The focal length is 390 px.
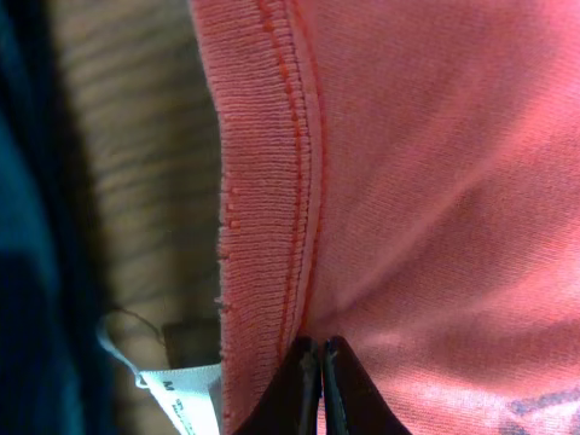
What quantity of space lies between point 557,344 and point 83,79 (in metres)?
0.127

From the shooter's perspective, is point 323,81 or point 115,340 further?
point 115,340

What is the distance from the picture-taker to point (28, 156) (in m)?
0.086

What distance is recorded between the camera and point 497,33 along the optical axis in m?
0.075

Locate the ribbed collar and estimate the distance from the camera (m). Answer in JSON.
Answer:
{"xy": [264, 181], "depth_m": 0.090}

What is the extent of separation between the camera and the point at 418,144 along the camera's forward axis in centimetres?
8.4

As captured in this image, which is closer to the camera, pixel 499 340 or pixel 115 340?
pixel 499 340

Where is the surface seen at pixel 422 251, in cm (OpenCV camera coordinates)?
(3.0, 0.8, 8.8)

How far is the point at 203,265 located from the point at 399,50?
6.7cm

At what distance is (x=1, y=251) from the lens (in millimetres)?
89

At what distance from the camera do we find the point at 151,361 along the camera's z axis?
0.359 ft

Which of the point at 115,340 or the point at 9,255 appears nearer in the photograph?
the point at 9,255

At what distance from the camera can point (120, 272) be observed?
0.106m

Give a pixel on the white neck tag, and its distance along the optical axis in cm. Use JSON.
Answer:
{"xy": [187, 389], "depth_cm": 10.9}

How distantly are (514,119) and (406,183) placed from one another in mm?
26

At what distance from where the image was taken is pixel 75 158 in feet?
0.334

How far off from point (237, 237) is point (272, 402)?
0.134 feet

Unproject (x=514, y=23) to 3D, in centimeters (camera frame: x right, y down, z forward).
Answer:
(4.4, -3.8, 7.4)

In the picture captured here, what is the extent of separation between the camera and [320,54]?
0.277ft
